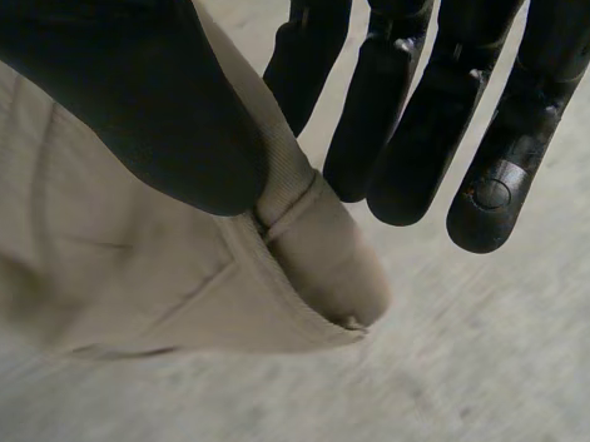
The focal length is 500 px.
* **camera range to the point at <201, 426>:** 57.3 cm
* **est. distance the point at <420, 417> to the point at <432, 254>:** 21.1 cm
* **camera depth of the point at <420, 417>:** 58.0 cm
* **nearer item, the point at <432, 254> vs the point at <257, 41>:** the point at <432, 254>
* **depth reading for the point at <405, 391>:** 59.2 cm
